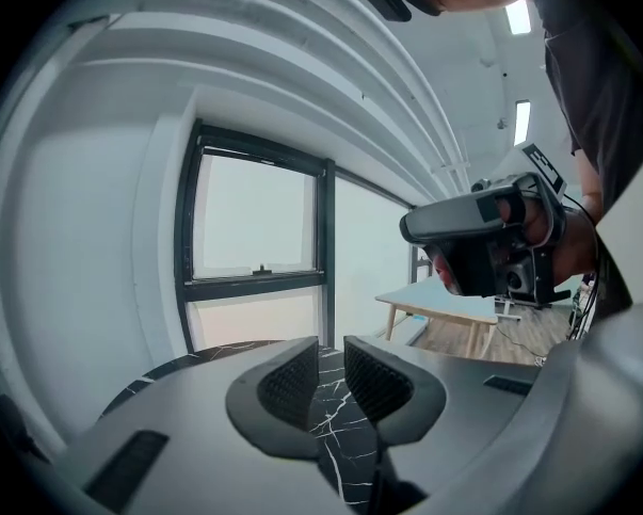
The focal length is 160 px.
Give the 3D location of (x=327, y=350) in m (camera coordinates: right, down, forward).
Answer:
(0.021, 0.344, 0.548)

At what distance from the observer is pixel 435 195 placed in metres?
2.061

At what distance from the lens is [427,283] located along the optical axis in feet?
5.048

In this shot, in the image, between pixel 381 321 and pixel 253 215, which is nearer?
pixel 253 215

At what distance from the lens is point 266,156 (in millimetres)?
857

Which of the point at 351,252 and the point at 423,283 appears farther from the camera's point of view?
the point at 423,283

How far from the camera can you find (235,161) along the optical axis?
0.804 m

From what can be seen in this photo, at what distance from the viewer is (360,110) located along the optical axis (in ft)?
2.707

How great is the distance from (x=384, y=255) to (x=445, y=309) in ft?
3.362

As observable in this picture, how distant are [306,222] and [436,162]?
1.467 metres

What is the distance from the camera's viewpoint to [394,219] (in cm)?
187.8

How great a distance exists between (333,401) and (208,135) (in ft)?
4.021

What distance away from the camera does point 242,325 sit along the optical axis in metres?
0.868

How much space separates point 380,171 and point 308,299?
1.206 meters

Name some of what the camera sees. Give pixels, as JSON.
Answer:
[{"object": "window", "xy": [256, 234]}]

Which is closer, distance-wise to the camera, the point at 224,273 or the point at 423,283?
the point at 224,273

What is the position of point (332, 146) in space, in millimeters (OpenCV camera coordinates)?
(63, -737, 946)

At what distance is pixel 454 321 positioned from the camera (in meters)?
0.685
